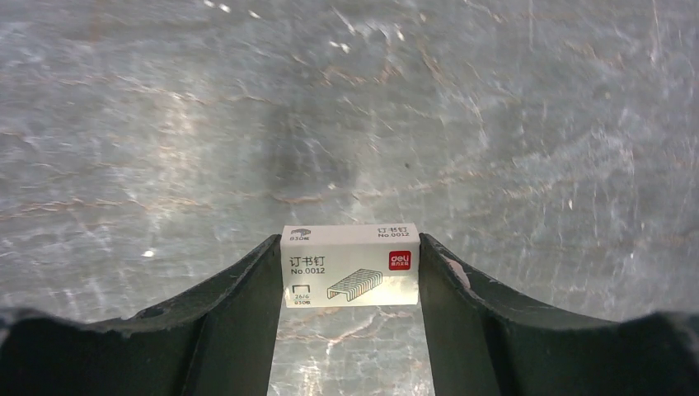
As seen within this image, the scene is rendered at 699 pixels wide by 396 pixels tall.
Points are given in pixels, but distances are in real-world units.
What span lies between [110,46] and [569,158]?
0.270m

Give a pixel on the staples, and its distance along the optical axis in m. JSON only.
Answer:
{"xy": [350, 276], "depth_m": 0.141}

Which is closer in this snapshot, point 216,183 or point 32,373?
point 32,373

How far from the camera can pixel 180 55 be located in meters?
0.170

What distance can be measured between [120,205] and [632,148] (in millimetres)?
322

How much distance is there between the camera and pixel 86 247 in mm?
183

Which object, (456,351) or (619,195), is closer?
(456,351)

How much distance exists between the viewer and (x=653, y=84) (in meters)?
0.236

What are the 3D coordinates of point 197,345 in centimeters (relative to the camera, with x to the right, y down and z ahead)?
(-2.8, 2.6, 6.3)

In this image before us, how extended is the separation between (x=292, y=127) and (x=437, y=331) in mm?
127

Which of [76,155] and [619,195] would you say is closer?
[76,155]

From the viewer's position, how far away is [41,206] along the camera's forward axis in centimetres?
17.3

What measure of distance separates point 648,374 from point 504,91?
20.4 centimetres

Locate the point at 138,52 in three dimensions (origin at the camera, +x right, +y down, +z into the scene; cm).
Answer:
(-10.2, -6.9, 16.6)

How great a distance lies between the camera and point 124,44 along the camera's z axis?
16.4cm

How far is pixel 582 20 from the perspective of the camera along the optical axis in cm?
21.2

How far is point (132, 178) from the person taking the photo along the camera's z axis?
0.179 m

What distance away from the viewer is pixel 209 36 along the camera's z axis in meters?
0.171
